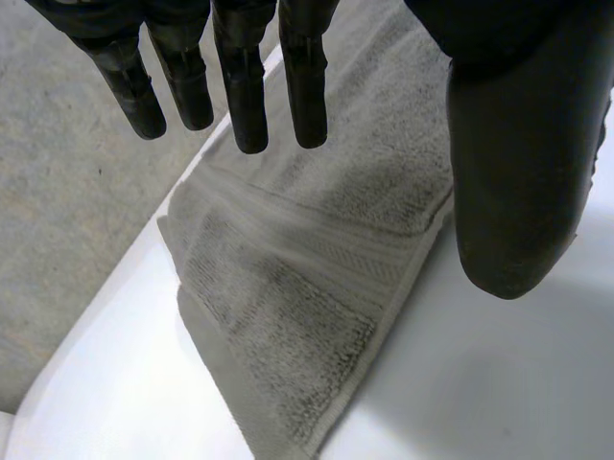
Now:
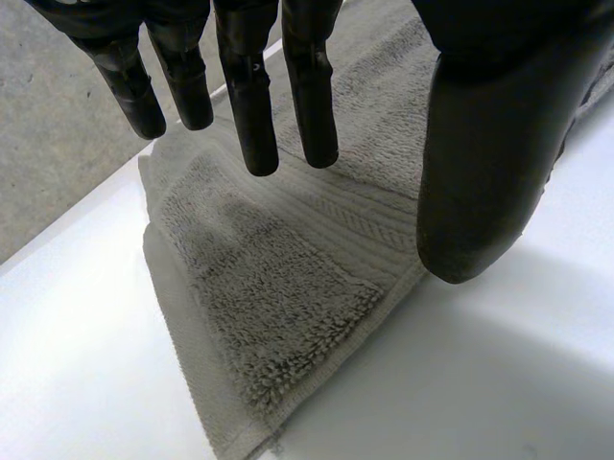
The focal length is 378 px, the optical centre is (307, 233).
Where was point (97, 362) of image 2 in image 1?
[166, 417]
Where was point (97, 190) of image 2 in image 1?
[128, 254]
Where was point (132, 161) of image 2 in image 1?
[152, 221]
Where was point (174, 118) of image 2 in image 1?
[179, 171]
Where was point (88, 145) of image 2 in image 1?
[110, 216]
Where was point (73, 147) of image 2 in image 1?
[98, 221]
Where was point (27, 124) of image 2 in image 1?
[54, 212]
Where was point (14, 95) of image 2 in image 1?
[39, 190]
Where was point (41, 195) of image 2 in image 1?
[81, 271]
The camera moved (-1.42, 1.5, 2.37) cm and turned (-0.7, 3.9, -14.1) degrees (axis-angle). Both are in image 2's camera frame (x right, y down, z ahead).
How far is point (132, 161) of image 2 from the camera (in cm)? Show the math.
Same point in image 1: (152, 221)
Lens distortion: small
Without the rotation = (152, 221) rotated by (0.7, -3.9, 14.1) degrees = (130, 174)
Disparity in y = 174 − 161 = 13 px
Pixels from centre = 174 − 233 = -59 px
Depth = (focal length × move down − pixels from centre × move ahead) / disparity = (378 × 1.5 − (-59) × 2.37) / 13 = (567 − (-139.83)) / 13 = 706.83 / 13 = 54.4 cm
